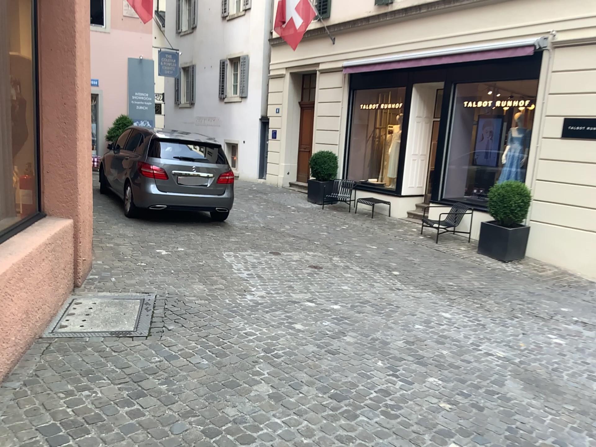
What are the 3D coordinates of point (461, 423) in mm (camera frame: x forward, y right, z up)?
(2861, 963, -1148)

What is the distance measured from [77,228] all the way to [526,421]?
391 centimetres

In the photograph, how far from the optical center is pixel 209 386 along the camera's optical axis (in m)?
2.94

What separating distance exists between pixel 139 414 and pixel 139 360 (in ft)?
2.16

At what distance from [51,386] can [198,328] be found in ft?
4.07

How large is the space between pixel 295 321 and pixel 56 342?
1854mm

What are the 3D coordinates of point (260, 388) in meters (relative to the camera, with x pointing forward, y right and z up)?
(2.96, -0.19, -0.98)

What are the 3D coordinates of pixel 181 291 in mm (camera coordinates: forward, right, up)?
(4719, -1056, -637)

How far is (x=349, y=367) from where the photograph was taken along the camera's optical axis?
3.43 m

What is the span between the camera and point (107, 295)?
174 inches

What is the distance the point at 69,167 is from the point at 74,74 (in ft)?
2.63

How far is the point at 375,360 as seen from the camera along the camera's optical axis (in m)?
3.63

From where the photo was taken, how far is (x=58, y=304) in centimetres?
396

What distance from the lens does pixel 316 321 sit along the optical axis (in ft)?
14.3

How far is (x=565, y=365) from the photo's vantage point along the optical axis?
4141mm

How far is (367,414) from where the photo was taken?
282 centimetres

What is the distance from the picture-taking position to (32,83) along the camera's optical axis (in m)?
4.25
